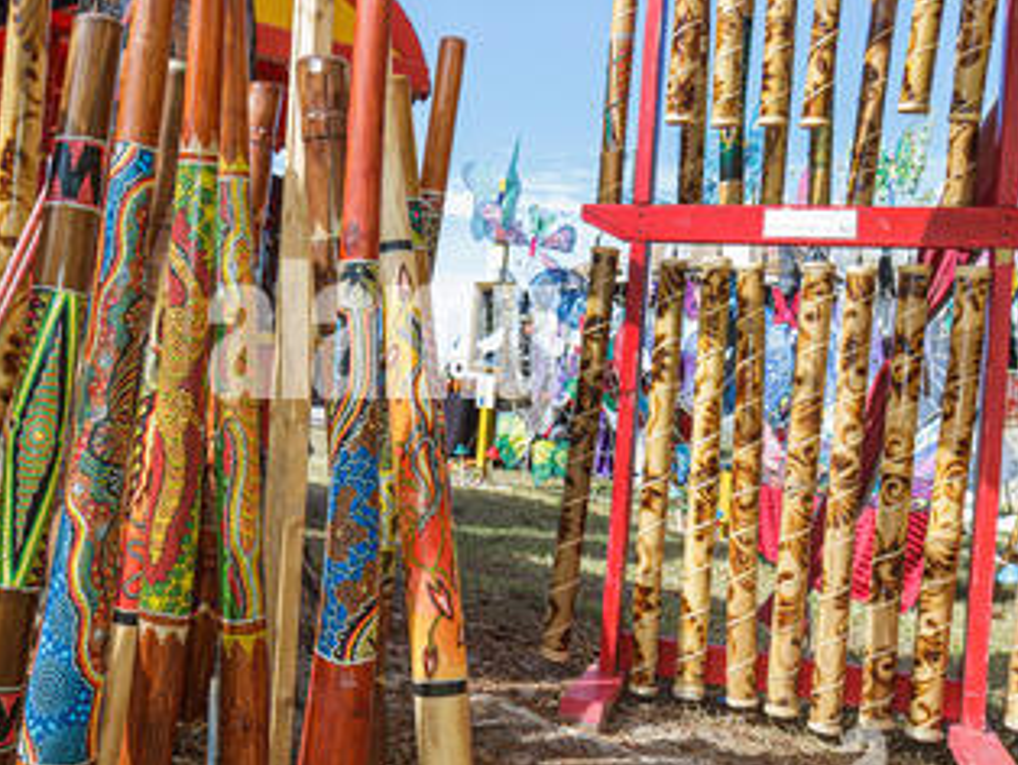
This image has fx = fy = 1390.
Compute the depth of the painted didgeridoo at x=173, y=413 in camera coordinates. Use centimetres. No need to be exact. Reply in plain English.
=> Looking through the camera, the painted didgeridoo at x=173, y=413 is about 156 cm away.
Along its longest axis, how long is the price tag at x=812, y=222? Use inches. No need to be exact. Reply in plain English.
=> The longest visible dimension of the price tag at x=812, y=222 is 7 in.
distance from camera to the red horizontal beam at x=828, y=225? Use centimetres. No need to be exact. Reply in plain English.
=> The camera sees the red horizontal beam at x=828, y=225 at a depth of 247 cm.
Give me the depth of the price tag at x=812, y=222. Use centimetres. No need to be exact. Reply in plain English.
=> Relative to the camera, the price tag at x=812, y=222 sits at a depth of 248 cm.
